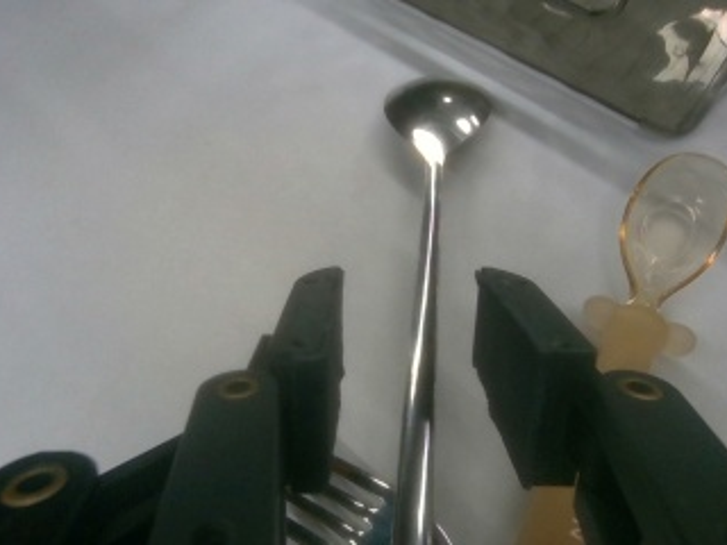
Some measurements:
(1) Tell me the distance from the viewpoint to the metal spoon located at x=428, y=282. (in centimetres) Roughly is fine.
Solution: 15
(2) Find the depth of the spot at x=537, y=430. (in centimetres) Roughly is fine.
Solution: 7
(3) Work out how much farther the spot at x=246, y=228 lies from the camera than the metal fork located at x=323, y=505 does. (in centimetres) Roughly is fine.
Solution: 4
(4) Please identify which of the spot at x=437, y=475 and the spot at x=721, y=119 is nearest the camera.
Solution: spot at x=437, y=475
